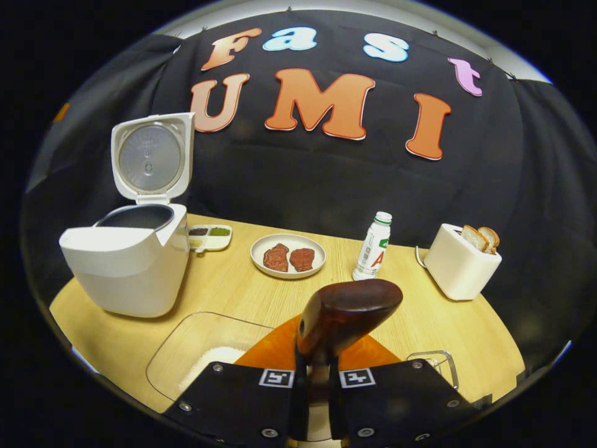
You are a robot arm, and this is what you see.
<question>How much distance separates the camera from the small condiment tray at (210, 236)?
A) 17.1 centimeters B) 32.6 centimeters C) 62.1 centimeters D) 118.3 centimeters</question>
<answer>C)</answer>
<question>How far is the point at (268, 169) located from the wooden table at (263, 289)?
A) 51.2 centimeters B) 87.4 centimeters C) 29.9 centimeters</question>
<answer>A)</answer>
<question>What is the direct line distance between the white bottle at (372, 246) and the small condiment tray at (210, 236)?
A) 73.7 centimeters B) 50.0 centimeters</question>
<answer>B)</answer>
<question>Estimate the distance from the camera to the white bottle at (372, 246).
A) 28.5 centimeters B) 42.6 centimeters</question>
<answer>B)</answer>
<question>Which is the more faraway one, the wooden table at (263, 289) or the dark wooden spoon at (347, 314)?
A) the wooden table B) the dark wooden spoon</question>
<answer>A)</answer>
